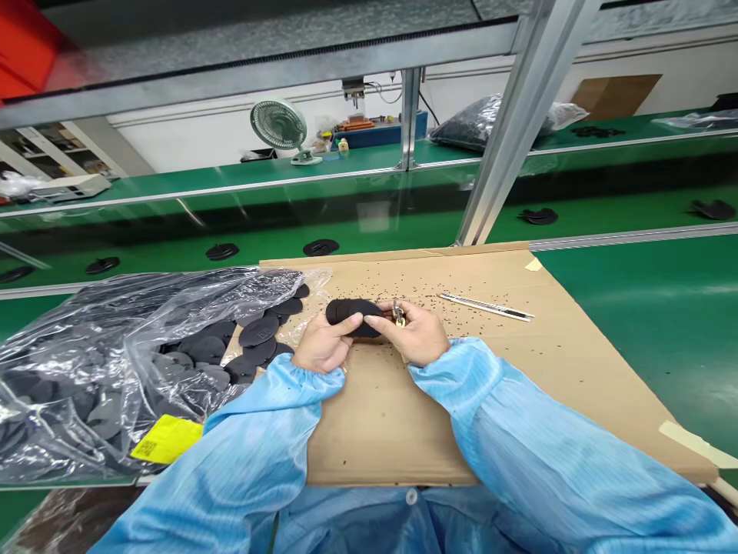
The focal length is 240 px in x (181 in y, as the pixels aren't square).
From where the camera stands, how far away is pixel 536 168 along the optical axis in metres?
1.123

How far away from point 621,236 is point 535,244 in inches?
6.66

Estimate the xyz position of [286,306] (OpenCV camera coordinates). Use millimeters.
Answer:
(-153, 72, 436)

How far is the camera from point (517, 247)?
0.489 metres

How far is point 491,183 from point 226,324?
0.521 meters

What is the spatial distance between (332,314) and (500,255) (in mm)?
363

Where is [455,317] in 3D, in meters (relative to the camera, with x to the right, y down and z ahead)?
(0.138, 0.087, 0.405)

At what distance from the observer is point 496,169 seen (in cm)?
34.9

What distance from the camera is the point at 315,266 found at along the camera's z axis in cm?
49.7

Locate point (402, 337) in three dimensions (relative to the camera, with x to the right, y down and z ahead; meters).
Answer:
(0.038, 0.092, 0.283)

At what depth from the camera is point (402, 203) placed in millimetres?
1082

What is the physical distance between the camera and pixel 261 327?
1.305 feet

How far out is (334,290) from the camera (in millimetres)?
461

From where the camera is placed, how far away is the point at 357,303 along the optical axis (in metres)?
0.323

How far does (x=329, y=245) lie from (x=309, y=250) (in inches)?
2.06

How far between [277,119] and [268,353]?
112.6cm

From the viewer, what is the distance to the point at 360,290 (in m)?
0.459
